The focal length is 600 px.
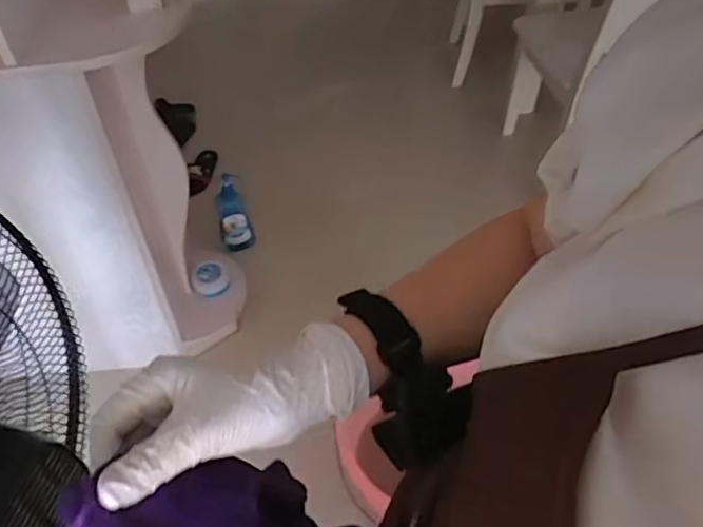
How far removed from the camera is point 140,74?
3.928ft

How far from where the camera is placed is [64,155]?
3.552 feet

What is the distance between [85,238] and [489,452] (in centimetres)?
115.1

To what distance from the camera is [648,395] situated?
0.690 feet

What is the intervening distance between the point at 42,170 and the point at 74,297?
0.338 m

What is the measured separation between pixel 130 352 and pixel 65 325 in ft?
2.869

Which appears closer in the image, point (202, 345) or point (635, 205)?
point (635, 205)

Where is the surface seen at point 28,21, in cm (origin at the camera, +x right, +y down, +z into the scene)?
(-71.0, -53.1, 122.8)

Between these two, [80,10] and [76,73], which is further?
[80,10]

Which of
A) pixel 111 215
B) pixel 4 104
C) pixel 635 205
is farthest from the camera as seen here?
pixel 111 215

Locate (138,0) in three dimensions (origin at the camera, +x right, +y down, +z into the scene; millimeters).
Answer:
(-397, -489, 1058)

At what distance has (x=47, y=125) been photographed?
102.6cm

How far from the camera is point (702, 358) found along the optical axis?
0.655 feet

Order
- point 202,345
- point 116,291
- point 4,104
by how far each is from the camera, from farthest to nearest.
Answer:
point 202,345, point 116,291, point 4,104

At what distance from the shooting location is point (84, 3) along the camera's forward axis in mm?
1272

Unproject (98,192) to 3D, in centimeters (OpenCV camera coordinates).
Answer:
(-51.4, -14.4, 116.9)

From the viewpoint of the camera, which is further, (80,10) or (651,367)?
(80,10)

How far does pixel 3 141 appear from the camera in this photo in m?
1.017

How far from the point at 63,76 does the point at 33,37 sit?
0.428 metres

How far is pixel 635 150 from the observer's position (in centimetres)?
23.2

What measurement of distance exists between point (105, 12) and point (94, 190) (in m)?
0.445

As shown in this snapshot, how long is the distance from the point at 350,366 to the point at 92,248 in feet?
3.477

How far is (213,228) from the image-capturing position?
5.859 ft
